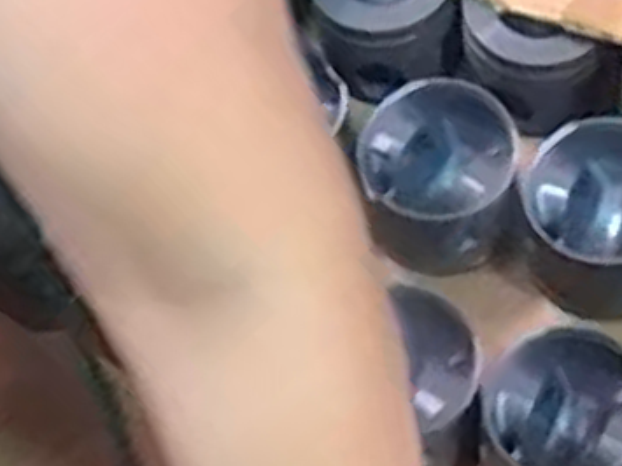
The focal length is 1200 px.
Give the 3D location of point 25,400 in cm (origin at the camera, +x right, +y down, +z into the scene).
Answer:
(-16.1, 9.5, 69.5)

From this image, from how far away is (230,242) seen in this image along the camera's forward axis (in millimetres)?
261

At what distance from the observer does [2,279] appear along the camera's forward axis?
0.71 m

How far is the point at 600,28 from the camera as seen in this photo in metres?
0.68

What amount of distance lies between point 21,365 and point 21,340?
15mm

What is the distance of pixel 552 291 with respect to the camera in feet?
2.23

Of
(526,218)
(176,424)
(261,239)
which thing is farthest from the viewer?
(526,218)

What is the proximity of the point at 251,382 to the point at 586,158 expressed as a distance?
439 mm

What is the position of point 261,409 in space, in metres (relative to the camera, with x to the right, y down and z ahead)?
(-0.012, 0.042, 0.288)

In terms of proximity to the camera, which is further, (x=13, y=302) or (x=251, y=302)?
(x=13, y=302)

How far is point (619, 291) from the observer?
658 mm

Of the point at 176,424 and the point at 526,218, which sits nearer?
the point at 176,424

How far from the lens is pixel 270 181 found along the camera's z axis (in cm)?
25.8

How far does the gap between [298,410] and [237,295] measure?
0.03 m

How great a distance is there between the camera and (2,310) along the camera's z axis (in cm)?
71.6

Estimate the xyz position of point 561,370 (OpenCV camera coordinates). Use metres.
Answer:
(0.130, 0.071, 0.616)

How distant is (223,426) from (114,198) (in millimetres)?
68

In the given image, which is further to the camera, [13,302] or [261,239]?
[13,302]

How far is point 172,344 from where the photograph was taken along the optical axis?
0.972ft

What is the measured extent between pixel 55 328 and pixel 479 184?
0.26 metres

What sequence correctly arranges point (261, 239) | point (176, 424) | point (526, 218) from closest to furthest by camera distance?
point (261, 239) < point (176, 424) < point (526, 218)

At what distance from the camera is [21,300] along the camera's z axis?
2.339 ft
